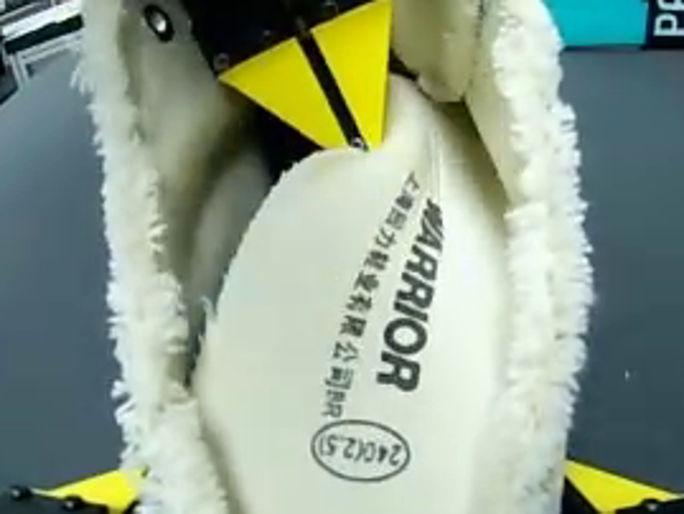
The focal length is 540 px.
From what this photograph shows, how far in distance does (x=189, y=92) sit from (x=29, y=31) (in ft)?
4.417

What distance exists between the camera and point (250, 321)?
0.314ft

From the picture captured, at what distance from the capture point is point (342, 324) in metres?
0.095

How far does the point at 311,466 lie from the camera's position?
0.080 m

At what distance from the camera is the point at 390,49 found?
127 millimetres

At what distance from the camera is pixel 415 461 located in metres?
0.080

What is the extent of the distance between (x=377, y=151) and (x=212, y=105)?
0.039 metres

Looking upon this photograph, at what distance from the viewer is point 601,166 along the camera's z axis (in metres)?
0.210

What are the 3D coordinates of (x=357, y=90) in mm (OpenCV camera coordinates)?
(3, -37, 114)

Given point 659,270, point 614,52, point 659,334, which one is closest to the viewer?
point 659,334

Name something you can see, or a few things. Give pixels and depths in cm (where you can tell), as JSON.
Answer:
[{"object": "shoe", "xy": [537, 250], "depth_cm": 8.0}, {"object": "insole", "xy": [359, 352]}]

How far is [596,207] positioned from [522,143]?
121mm

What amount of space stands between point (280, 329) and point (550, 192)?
5.2cm

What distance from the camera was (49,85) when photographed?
1.482 feet

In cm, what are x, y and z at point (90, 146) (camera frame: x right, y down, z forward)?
(-15.4, -6.8, 29.7)

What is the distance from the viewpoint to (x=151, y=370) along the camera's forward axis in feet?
0.260

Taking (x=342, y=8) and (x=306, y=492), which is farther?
(x=342, y=8)

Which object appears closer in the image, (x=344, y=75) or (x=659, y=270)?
(x=344, y=75)
